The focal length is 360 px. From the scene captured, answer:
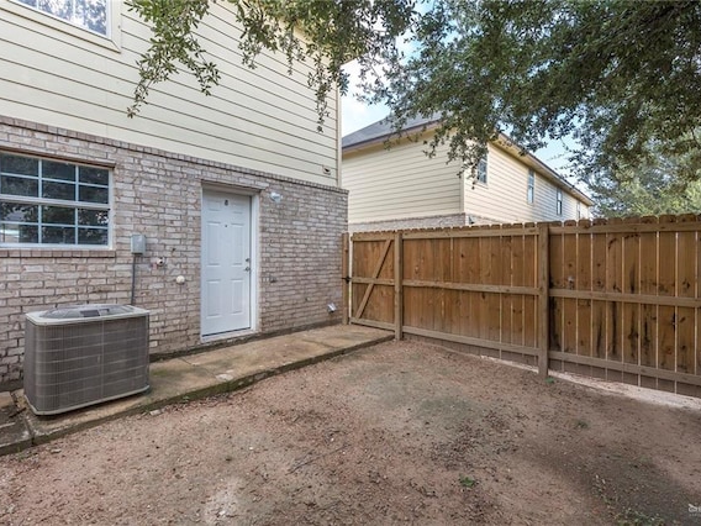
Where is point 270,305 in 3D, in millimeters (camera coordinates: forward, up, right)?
(5810, -686, -1267)

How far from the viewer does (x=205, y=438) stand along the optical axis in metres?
2.82

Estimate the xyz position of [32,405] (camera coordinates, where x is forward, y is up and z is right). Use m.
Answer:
(2.99, -1.15, -2.55)

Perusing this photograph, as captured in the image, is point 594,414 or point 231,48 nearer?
point 594,414

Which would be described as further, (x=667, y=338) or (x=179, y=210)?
(x=179, y=210)

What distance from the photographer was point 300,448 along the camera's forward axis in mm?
2695

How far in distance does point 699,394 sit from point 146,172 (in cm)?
648

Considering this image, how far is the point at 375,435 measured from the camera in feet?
9.48

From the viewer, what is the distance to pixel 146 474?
2.37 m

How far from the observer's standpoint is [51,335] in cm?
290

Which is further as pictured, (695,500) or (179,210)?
(179,210)

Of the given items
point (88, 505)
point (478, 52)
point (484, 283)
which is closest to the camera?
point (88, 505)

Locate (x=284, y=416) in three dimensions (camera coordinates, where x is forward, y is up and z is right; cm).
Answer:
(323, -138, -58)

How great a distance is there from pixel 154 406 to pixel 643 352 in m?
4.92

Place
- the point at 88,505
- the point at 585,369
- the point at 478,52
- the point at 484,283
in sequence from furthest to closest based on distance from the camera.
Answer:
the point at 484,283 → the point at 585,369 → the point at 478,52 → the point at 88,505

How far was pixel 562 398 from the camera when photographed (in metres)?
3.70

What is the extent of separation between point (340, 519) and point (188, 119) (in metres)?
4.90

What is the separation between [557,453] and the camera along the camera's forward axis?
8.66 ft

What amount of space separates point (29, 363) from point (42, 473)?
1.08m

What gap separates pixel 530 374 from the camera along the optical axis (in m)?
4.39

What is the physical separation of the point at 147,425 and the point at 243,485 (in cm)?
125

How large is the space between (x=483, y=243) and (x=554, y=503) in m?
3.48

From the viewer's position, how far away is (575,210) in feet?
62.5
